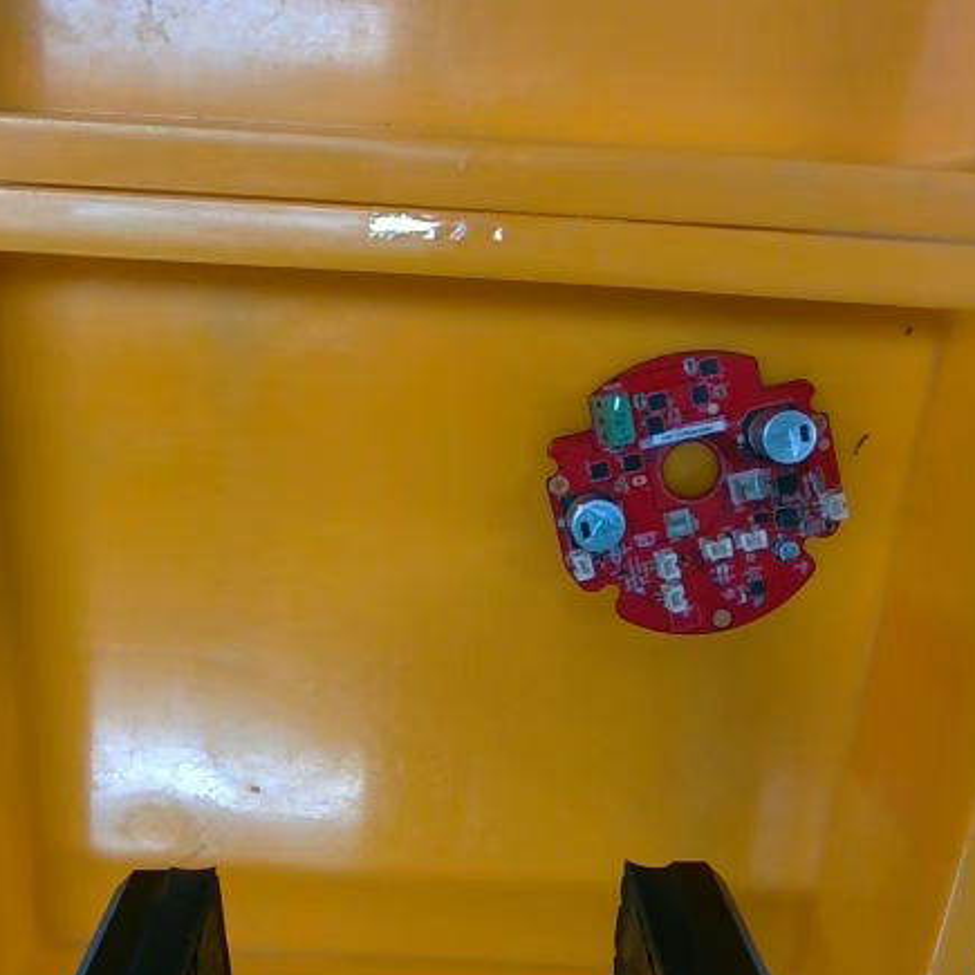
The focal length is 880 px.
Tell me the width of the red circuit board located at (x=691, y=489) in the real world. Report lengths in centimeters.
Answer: About 9.1 cm across.
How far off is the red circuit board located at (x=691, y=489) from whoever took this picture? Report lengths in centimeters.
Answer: Somewhere near 28.3 cm.
